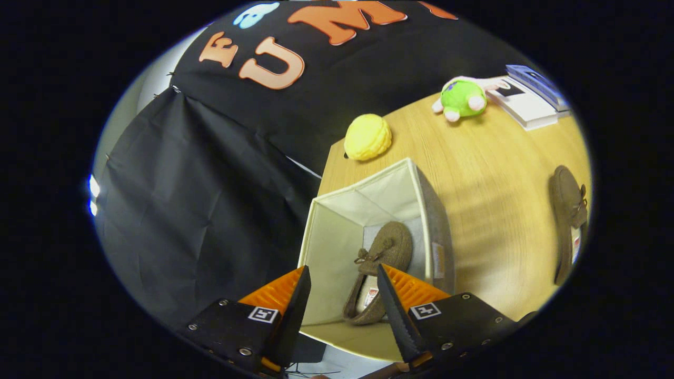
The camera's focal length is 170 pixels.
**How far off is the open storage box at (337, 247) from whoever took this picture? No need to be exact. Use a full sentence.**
The range from the camera to the open storage box at (337, 247) is 28cm.

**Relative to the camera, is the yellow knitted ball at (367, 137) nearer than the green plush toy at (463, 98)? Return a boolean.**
False

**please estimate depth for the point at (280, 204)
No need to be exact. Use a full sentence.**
The camera sees the point at (280, 204) at a depth of 88cm.

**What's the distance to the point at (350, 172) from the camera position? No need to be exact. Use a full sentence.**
The point at (350, 172) has a depth from the camera of 56cm.

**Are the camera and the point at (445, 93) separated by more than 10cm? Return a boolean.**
True

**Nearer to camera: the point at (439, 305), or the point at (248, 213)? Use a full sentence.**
Of the point at (439, 305) and the point at (248, 213), the shallower in depth is the point at (439, 305).

